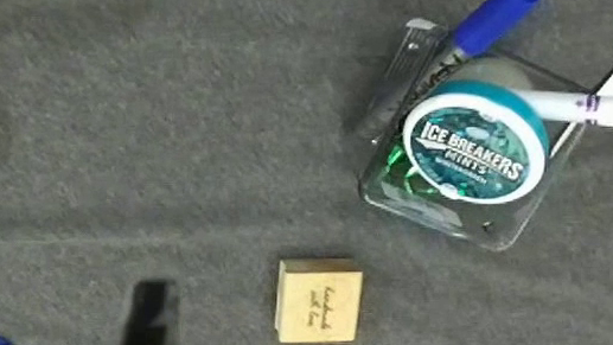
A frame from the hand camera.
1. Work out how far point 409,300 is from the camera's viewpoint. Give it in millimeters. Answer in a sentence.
The distance from the camera to point 409,300 is 594 millimeters.
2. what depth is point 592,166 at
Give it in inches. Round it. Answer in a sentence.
The range from the camera to point 592,166 is 23 inches.
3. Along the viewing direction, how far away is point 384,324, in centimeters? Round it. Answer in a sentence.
The camera is separated from point 384,324 by 60 centimeters.
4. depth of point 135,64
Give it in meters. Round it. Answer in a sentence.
Point 135,64 lies at roughly 0.50 meters from the camera.
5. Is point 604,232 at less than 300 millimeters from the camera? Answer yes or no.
no
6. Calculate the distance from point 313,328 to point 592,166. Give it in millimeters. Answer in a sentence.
A string stretched from point 313,328 to point 592,166 would measure 208 millimeters.
